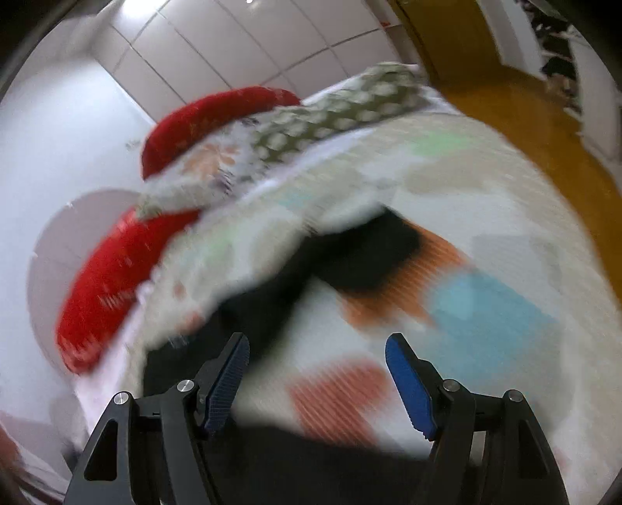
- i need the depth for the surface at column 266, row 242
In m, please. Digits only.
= 0.359
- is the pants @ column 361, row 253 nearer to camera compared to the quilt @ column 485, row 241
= No
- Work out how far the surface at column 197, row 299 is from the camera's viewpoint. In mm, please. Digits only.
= 401
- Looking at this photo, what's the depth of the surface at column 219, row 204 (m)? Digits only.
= 0.583
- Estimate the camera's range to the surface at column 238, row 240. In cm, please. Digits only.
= 41.0
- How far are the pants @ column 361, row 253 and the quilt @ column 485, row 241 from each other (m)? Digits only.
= 0.125
